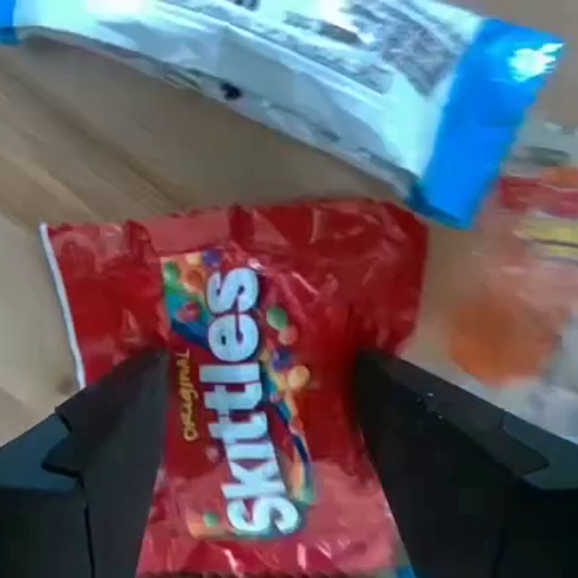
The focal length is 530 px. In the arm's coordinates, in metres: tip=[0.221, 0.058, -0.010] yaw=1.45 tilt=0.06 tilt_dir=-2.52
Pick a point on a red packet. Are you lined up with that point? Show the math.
Red packet: pixel (265, 288)
Where the gripper would land: (275, 375)
Error right in the image ≈ -0.002 m
Error up in the image ≈ 0.020 m
Image right, in the arm's axes = (cos(yaw), sin(yaw)) = (cos(1.45), sin(1.45)) = (0.121, 0.993)
Image up, in the arm's axes = (-sin(yaw), cos(yaw)) = (-0.993, 0.121)
Move = error right · image right + error up · image up = -0.002 · (0.121, 0.993) + 0.020 · (-0.993, 0.121) = (-0.020, 0.000) m
New position = tip + move = (0.221, 0.058) + (-0.020, 0.000) = (0.201, 0.058) m
Distance to move = √((-0.020)² + 0.000²) = 0.02000 m
Lined up (within 0.02 m)? 0.02000 ≥ 0.02, so no
